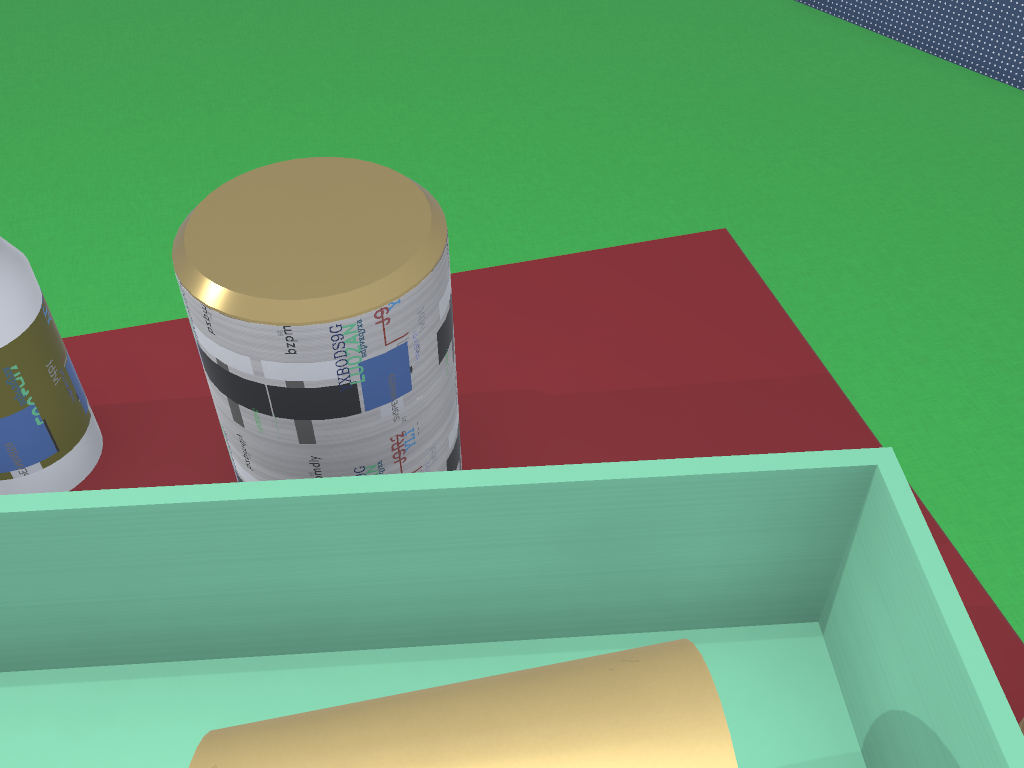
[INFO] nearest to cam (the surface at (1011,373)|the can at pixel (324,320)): can at pixel (324,320)
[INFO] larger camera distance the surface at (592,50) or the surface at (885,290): surface at (592,50)
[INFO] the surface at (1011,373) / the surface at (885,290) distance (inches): 10.8
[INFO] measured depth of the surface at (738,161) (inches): 87.1
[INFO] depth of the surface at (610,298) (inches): 16.5
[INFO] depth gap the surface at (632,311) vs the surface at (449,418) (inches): 4.2
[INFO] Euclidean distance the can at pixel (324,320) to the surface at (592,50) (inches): 98.9
